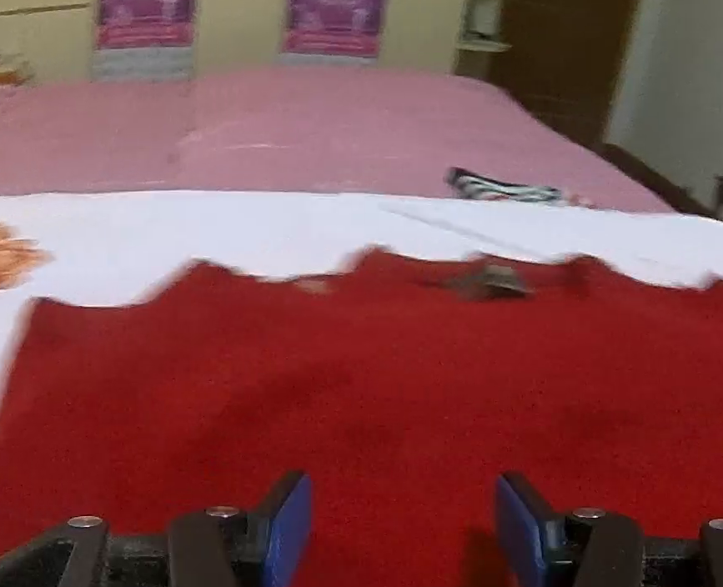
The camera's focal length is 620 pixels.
(1) Of the floral bed sheet at (322, 235) and the red garment at (405, 393), which sits deeper in the scene?
Solution: The floral bed sheet
(2) Which one is more distant from the lens: the point at (313, 35) or the point at (254, 107)?
Solution: The point at (313, 35)
(3) Can you tell how much farther the camera is from the point at (198, 94) than from the point at (146, 158)? Use millimeters. A rough figure will do.
Solution: 391 mm
(4) Work out how far the floral bed sheet at (322, 235) is from the red garment at (405, 393). Use millimeters. A rough figure will do.
Solution: 162 mm
(5) How far does the camera sit from the point at (640, 158)? Use millimeters. A rough figure will do.
Solution: 3230 mm
(6) How much distance separates the camera from the point at (233, 312)? Use millimeters. A rough figure will do.
Solution: 242 mm
(7) Could you estimate how far the point at (579, 246) is from the camera? Use millimeters. A rough figure will do.
Solution: 377 mm
(8) what's the real distance the point at (640, 158) to the point at (146, 158)
Use millimeters. A rough figure will do.
Solution: 2882 mm
